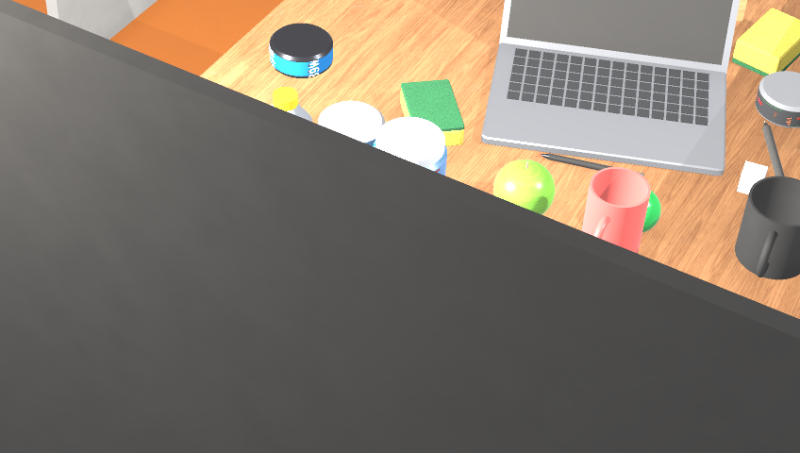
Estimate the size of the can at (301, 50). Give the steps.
True span ≈ 8.2 cm
Endpoints: (270, 50), (332, 50)
Apparent span = 332 - 270 = 62 px
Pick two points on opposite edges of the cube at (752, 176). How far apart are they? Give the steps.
True span ≈ 3.8 cm
Endpoints: (748, 193), (756, 164)
Apparent span = sqrt((756 - 748)^2 + (193 - 164)^2) = 30 px
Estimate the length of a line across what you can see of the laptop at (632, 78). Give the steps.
True span ≈ 31.0 cm
Endpoints: (494, 67), (726, 87)
Apparent span = sqrt((726 - 494)^2 + (87 - 67)^2) = 233 px
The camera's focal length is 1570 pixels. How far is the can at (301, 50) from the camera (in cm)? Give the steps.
Depth = focal length * true span / apparent span = 1570 * 8.2 / 62 = 207.6 cm
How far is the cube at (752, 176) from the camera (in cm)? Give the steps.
Depth = focal length * true span / apparent span = 1570 * 3.8 / 30 = 198.9 cm
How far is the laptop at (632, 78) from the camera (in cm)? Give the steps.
Depth = focal length * true span / apparent span = 1570 * 31.0 / 233 = 208.9 cm
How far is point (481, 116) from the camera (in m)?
2.045
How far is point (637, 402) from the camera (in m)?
1.328
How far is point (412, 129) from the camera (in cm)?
181.7
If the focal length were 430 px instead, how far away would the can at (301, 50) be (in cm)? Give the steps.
Depth = focal length * true span / apparent span = 430 * 8.2 / 62 = 56.9 cm
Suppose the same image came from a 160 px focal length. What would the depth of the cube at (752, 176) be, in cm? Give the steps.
Depth = focal length * true span / apparent span = 160 * 3.8 / 30 = 20.3 cm
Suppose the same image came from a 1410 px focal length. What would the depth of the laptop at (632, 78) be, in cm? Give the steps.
Depth = focal length * true span / apparent span = 1410 * 31.0 / 233 = 187.6 cm
